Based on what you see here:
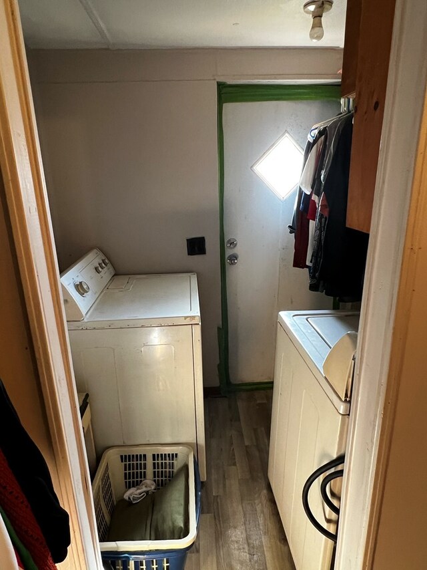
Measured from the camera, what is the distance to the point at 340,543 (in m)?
1.00

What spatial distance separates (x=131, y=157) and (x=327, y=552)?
2.06 metres

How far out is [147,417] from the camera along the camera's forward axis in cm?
179

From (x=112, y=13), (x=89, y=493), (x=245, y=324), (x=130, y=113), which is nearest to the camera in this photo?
(x=89, y=493)

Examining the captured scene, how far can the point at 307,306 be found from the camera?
261cm

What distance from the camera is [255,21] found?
5.41 feet

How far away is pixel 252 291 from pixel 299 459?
1.32m

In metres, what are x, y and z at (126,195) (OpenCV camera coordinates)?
(-0.52, -0.54, 2.24)

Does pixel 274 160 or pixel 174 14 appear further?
pixel 274 160

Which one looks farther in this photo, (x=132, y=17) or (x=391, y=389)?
(x=132, y=17)

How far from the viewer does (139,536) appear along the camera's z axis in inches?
59.1

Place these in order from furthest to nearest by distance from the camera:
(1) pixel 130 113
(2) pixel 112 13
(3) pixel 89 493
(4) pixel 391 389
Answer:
1. (1) pixel 130 113
2. (2) pixel 112 13
3. (3) pixel 89 493
4. (4) pixel 391 389

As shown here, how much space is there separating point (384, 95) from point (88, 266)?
63.8 inches

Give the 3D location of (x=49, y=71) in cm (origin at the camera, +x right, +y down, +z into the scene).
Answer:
(-89, -115, 202)

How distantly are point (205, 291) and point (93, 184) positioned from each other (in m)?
0.94

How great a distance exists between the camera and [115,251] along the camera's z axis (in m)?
2.32

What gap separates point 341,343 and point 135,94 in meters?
1.78

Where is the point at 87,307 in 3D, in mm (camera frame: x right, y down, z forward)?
(-593, 107, 1757)

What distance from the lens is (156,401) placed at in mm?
1754

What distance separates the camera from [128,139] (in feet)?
7.05

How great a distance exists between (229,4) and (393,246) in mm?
1285

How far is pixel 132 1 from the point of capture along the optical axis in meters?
1.40

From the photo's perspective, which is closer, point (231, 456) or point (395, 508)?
point (395, 508)
